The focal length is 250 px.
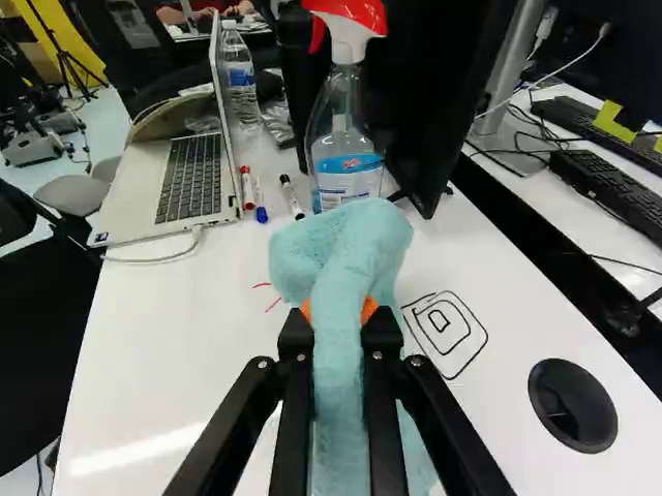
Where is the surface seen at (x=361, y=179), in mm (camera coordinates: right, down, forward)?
(30, -110, 348)

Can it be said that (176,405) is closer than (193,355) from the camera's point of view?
Yes

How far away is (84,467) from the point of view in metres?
0.22

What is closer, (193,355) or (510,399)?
(510,399)

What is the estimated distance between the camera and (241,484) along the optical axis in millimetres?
217

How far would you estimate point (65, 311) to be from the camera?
0.57 m

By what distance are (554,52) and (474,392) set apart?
640 mm

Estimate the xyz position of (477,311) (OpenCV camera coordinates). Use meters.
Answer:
(0.177, 0.070, 0.318)

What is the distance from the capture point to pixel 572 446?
0.23 meters

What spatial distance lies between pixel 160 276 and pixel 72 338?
421mm

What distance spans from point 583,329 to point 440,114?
0.32 m

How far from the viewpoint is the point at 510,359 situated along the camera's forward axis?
11.10 inches

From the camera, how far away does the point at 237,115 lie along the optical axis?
57.6 cm

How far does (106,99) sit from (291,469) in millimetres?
4124

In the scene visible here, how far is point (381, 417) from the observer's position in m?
0.10

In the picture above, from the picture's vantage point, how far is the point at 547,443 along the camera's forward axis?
0.764ft

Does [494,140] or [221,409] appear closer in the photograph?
[221,409]

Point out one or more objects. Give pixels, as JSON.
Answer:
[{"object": "towel", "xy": [340, 361]}]
